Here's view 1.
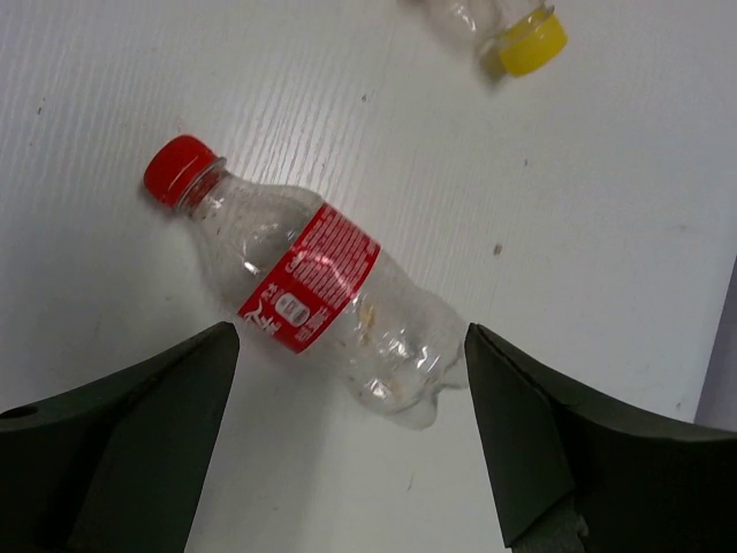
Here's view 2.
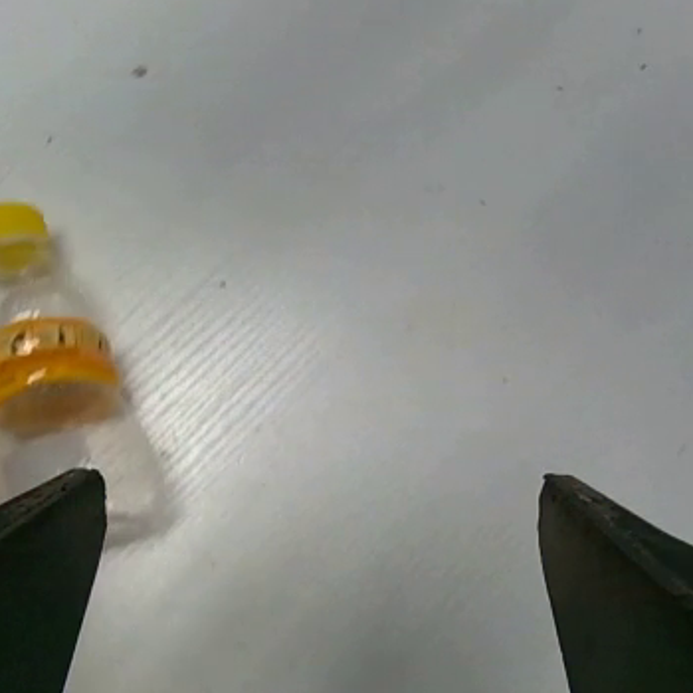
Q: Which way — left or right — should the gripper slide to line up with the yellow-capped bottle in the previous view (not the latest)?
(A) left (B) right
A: (B)
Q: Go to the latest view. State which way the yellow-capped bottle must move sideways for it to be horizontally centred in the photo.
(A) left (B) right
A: (B)
